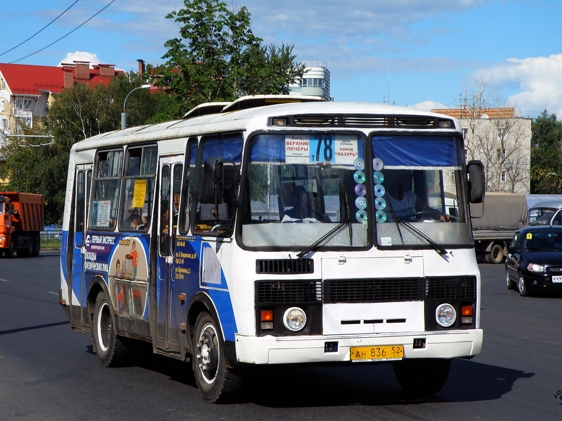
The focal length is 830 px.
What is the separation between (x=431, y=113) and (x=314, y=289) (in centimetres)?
205

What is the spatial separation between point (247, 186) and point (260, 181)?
0.13m

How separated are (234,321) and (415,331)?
5.09 ft

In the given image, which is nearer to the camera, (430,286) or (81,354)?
(430,286)

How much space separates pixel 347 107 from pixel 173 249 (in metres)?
2.32

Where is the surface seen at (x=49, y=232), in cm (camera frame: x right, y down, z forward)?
(-1434, 136, 5121)

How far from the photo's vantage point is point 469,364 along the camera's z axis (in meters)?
9.81

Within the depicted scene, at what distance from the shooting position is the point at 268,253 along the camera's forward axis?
684 centimetres

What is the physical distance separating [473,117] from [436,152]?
2623 inches

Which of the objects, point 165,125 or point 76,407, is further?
point 165,125

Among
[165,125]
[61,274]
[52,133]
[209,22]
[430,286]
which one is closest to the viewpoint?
[430,286]

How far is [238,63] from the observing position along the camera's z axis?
33.0m

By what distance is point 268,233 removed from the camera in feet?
22.7

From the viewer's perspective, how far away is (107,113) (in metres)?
73.5

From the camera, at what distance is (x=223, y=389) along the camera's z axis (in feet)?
23.6

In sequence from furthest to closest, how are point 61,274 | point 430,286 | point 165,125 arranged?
point 61,274, point 165,125, point 430,286

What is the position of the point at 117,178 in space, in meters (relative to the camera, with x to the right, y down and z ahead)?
(-1.98, -0.39, 10.03)

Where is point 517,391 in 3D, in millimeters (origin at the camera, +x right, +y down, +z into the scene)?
(2303, 1767, 8053)

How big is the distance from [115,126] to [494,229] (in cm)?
4727

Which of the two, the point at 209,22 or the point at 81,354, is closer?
the point at 81,354

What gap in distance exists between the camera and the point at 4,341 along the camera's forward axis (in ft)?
38.4

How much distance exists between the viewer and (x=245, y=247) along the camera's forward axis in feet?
22.5

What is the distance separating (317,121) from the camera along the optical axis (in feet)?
23.7
